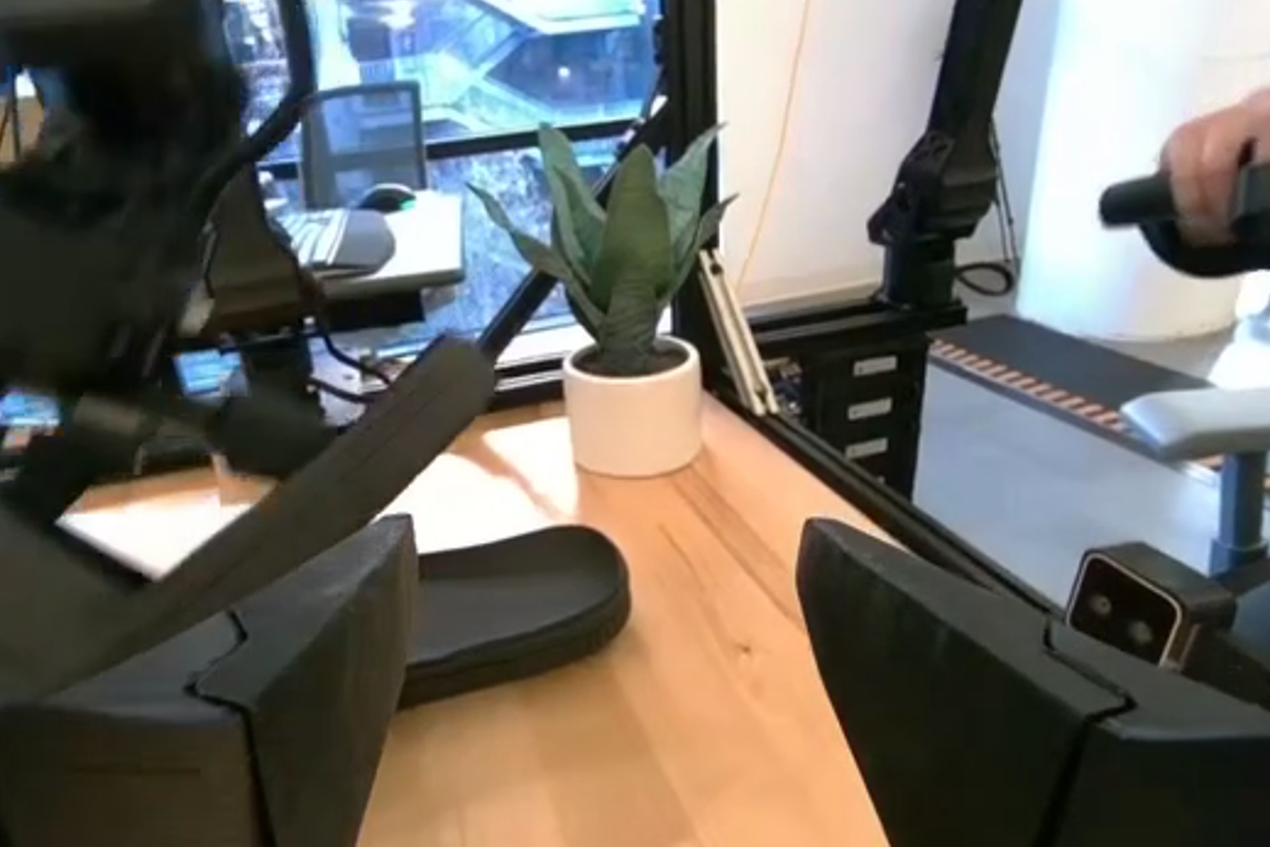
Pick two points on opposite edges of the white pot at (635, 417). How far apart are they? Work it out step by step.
Actual size ≈ 9.2 cm
Edges: (569, 417), (700, 400)
Apparent size = sqrt((700 - 569)^2 + (417 - 400)^2) = 132 px
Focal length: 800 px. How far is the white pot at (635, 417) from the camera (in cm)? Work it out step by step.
Distance = focal length * actual size / apparent size = 800 * 9.2 / 132 = 55.8 cm
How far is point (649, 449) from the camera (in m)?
0.55
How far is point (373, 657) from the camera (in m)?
0.09
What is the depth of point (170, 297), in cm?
21.1
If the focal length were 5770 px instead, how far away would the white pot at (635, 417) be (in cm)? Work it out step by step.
Distance = focal length * actual size / apparent size = 5770 * 9.2 / 132 = 402.2 cm
